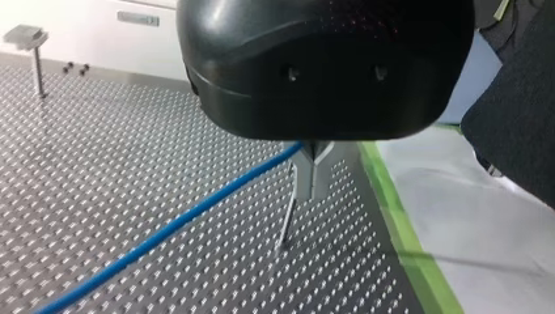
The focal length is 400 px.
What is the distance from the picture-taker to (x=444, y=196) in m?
0.670

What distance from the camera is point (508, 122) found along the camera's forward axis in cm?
82.5

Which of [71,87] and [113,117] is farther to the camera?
[71,87]

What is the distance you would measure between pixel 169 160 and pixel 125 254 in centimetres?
19.2

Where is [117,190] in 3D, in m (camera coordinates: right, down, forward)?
(-0.209, 0.027, 0.506)

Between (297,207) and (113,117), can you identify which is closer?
(297,207)

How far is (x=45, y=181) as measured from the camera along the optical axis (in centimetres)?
49.3

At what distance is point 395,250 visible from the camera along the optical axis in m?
0.519

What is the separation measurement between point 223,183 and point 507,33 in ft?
3.387

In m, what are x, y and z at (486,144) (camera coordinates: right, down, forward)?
(0.442, -0.054, 0.864)

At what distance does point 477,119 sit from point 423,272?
1.774 feet

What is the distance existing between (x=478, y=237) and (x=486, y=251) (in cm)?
3.1

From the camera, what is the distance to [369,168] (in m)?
0.687

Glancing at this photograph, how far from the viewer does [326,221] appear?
0.539m

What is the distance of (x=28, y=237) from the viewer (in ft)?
1.364

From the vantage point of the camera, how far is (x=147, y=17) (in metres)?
1.179

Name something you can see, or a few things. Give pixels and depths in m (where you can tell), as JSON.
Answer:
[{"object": "perforated table", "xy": [98, 162], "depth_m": 0.545}, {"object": "thin post", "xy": [288, 217], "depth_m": 0.461}, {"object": "blue cable", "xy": [177, 223]}]
